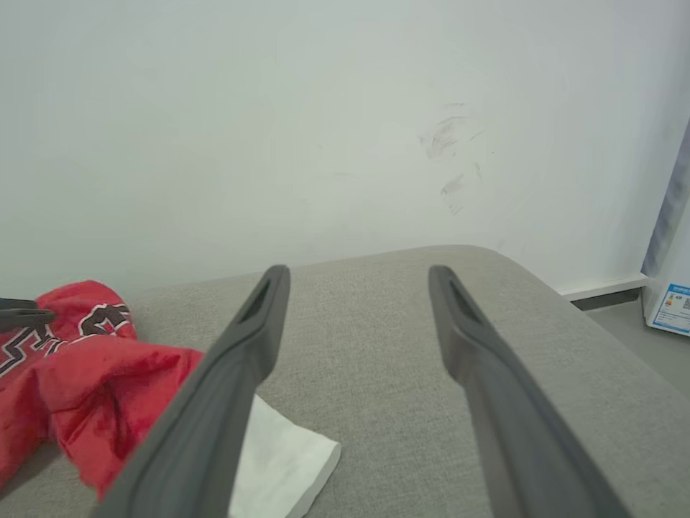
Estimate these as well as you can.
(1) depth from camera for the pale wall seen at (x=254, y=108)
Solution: Somewhere near 53.8 centimetres.
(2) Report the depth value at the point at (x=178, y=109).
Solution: 52.1 centimetres.
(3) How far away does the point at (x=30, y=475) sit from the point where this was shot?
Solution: The point at (x=30, y=475) sits about 22.2 centimetres away.
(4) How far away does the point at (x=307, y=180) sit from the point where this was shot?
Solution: About 59.9 centimetres from the camera.
